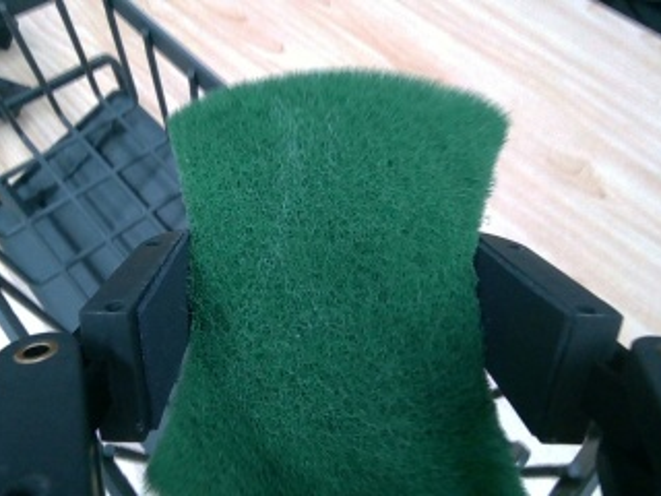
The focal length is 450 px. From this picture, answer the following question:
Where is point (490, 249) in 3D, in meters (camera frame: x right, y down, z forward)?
(0.032, 0.000, 0.094)

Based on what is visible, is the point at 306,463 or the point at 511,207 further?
the point at 511,207

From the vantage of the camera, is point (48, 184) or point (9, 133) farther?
point (9, 133)

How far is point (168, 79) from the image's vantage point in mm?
276

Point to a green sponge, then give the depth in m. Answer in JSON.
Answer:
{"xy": [333, 280], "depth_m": 0.087}

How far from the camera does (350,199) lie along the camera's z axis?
0.09 meters

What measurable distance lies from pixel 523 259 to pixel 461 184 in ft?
0.06

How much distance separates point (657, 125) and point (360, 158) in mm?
313

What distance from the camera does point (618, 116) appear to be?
1.032ft

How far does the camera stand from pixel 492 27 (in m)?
0.34

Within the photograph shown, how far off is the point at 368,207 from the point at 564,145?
0.26 meters

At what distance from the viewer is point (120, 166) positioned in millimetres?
195

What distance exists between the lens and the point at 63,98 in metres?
0.26

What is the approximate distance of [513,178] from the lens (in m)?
0.28

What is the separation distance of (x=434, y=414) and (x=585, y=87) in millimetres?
320

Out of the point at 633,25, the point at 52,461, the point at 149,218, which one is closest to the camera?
the point at 52,461

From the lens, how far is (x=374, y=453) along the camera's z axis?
0.08 meters

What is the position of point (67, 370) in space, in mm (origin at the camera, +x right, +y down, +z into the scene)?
(-36, 17, 58)
